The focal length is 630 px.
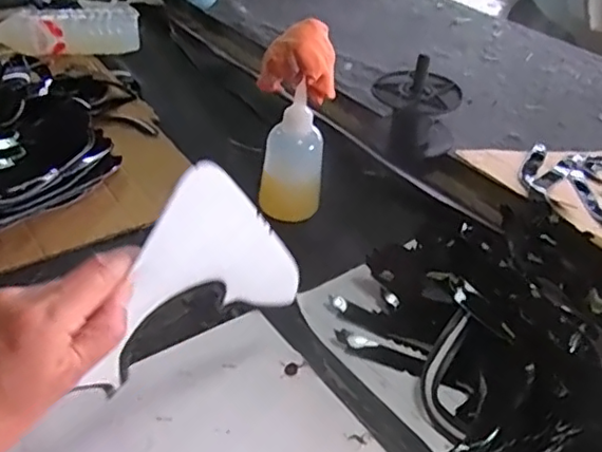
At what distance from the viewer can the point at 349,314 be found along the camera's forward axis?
0.562 m

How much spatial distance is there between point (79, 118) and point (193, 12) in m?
0.371

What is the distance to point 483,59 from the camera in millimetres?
1145

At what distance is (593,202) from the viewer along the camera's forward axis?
63.9cm

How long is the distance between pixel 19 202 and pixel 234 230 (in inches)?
12.66

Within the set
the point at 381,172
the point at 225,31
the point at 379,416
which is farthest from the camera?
the point at 225,31

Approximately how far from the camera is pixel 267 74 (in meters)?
0.614

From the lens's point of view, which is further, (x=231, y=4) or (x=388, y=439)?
(x=231, y=4)

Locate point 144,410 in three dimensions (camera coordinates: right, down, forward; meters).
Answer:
(-0.116, 0.137, 0.464)

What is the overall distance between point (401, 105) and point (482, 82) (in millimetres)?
443

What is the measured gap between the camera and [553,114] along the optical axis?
983mm

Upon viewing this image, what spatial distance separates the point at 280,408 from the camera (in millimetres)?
485

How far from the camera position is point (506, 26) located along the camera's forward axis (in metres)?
1.302

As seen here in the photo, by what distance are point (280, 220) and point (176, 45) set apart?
1.562 ft

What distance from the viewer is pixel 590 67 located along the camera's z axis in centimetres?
112.7

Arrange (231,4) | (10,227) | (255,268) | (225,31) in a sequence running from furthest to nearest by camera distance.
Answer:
(231,4), (225,31), (10,227), (255,268)

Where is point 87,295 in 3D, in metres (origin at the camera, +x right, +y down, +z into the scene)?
(-0.103, 0.033, 0.302)

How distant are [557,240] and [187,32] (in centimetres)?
70.0

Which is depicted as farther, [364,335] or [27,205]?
[27,205]

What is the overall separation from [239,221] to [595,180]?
49.8cm

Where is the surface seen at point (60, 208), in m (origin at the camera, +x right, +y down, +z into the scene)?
(-0.248, -0.018, 0.646)

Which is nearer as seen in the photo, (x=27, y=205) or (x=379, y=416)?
(x=379, y=416)

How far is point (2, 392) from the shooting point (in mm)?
279
